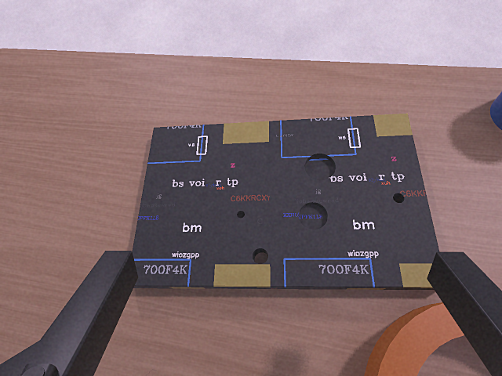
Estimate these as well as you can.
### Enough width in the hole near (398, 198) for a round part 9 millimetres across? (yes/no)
No

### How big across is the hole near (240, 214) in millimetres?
Around 5 millimetres

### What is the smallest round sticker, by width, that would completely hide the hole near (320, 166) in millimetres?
Around 19 millimetres

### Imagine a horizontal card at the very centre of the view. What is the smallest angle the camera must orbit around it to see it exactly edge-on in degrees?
Around 65 deg

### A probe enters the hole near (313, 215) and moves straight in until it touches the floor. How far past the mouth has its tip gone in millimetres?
Around 4 millimetres

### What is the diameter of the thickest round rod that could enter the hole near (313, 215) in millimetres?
Around 17 millimetres

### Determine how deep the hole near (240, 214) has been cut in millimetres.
Around 5 millimetres

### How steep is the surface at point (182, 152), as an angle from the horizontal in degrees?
Around 0 deg

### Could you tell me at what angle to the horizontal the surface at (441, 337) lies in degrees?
Around 0 deg

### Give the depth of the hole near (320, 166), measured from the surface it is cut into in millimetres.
Around 5 millimetres

